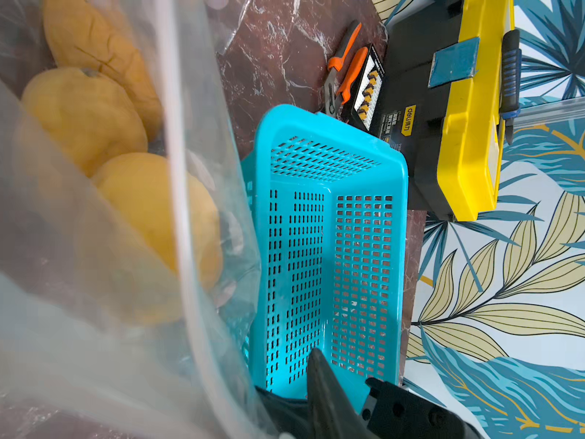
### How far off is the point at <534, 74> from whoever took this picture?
Approximately 61.4 centimetres.

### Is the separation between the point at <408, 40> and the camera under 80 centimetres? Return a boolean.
True

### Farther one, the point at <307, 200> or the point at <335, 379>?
The point at <307, 200>.

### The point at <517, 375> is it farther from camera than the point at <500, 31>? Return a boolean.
True

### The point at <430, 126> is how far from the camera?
Approximately 38.6 centimetres.

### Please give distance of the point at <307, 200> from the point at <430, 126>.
Approximately 21.4 centimetres.

